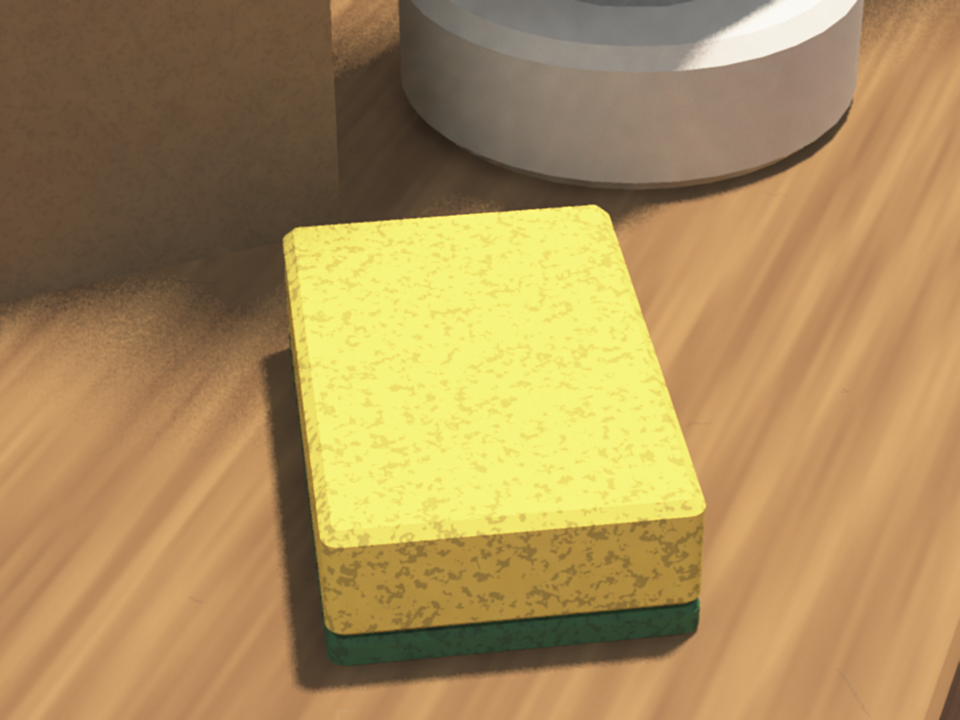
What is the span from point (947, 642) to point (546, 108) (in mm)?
164

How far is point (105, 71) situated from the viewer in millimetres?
486

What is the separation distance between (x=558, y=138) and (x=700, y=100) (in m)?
0.032

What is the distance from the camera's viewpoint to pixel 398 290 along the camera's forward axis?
456 millimetres

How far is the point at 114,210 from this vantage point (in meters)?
0.504

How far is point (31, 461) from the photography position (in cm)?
46.1

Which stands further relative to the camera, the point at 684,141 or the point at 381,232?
the point at 684,141

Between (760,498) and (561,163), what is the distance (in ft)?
0.373

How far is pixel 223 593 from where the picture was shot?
0.429 m

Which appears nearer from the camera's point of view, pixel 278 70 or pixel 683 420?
pixel 683 420

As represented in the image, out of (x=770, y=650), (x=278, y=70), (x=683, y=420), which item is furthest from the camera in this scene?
(x=278, y=70)

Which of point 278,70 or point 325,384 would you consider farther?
point 278,70

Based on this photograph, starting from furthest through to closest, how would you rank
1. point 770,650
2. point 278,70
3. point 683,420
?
point 278,70 > point 683,420 > point 770,650

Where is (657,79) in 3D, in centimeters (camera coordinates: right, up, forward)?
(3.7, 5.9, 52.0)

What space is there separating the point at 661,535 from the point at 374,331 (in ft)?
0.235

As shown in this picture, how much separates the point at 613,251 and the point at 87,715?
0.441 feet

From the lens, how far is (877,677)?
1.345 ft

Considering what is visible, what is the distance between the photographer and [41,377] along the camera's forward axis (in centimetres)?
48.3

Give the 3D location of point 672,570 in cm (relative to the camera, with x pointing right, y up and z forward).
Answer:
(3.2, -3.5, 40.9)

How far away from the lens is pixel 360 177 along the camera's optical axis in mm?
545

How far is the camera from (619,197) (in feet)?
1.763

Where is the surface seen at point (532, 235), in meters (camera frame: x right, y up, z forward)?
(0.010, 0.024, 0.471)

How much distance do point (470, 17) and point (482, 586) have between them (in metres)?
0.169
